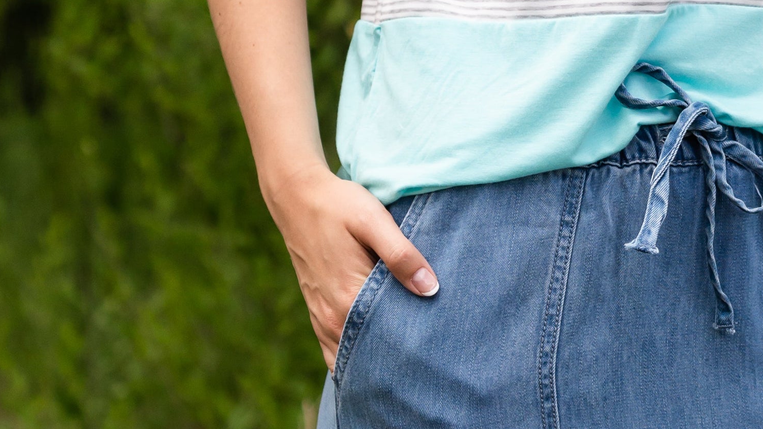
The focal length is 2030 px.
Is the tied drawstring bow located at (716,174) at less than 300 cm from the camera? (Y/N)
Y.
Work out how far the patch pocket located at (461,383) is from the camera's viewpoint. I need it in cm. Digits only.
135.6
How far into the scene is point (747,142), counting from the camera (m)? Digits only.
1.385
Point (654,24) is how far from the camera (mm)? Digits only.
1358
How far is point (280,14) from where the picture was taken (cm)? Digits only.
146.2
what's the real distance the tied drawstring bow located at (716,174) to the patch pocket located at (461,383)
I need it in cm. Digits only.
22.0
